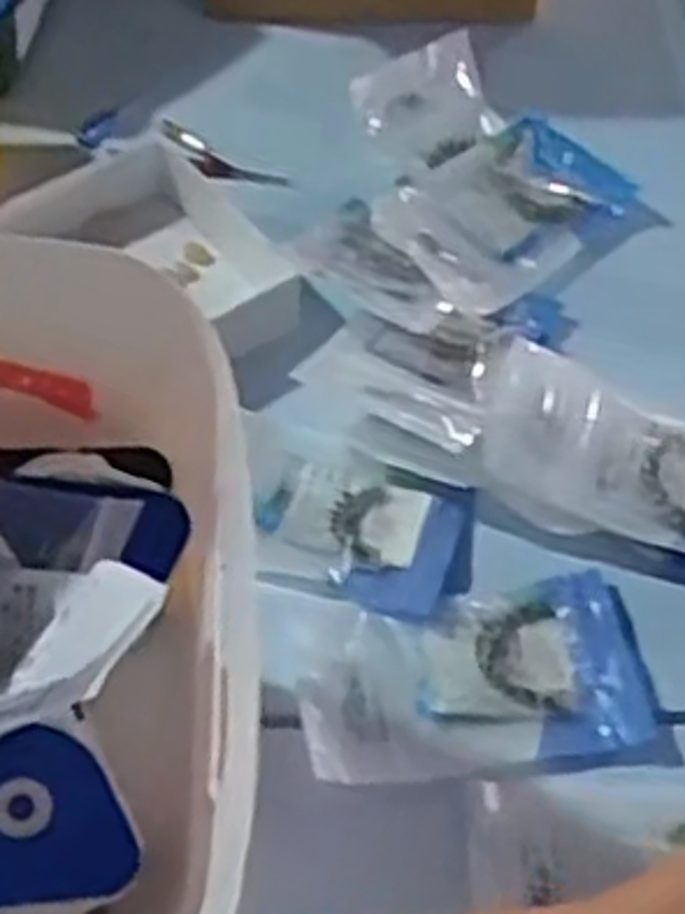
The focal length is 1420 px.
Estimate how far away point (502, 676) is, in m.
0.573
